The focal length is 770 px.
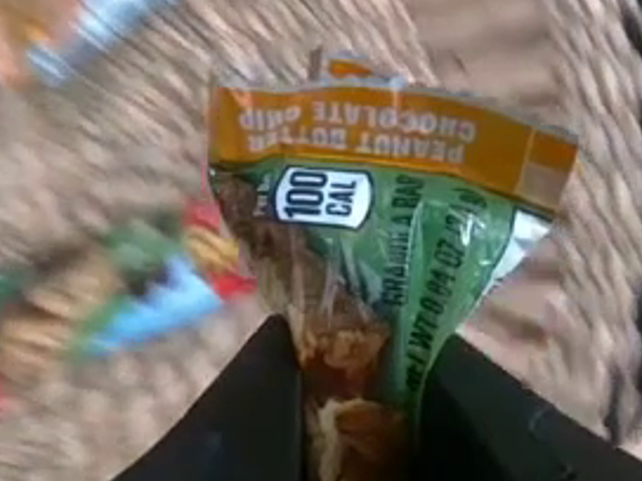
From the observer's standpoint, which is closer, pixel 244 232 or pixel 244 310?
pixel 244 232

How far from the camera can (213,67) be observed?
229 millimetres

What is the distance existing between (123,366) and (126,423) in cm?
1.8

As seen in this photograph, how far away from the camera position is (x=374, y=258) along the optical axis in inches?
3.55

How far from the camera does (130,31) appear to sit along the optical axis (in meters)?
0.232

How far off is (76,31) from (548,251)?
0.156 m

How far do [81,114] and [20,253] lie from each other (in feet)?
0.162

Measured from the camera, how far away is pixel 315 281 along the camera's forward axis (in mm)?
91

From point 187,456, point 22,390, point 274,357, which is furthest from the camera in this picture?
point 22,390

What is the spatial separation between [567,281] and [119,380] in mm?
137

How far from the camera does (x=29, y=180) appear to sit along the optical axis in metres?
0.241

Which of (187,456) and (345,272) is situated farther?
(345,272)

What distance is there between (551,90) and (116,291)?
136 millimetres

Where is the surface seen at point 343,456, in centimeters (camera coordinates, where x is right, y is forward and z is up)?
(0.2, 9.0, -2.5)

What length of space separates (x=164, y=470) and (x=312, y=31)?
0.180m

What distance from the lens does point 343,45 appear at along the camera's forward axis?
22.2cm

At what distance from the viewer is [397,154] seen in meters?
0.091

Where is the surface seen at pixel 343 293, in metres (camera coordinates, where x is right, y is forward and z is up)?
(0.002, 0.090, -0.006)

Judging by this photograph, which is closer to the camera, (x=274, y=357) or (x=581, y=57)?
(x=274, y=357)

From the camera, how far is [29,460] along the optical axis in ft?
0.814

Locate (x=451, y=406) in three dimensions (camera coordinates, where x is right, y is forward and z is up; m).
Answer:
(0.013, 0.077, -0.016)

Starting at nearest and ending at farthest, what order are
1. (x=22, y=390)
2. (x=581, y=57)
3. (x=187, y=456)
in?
(x=187, y=456)
(x=581, y=57)
(x=22, y=390)

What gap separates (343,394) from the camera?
0.090 metres
